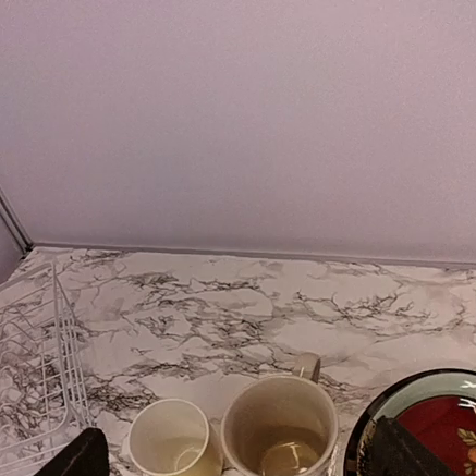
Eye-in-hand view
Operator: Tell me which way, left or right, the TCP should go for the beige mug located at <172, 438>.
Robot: Hmm, left.
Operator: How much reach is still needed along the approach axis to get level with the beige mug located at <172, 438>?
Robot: 18.6cm along the approach axis.
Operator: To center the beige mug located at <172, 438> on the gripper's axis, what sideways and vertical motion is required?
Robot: Move 6.4cm left and 24.7cm down.
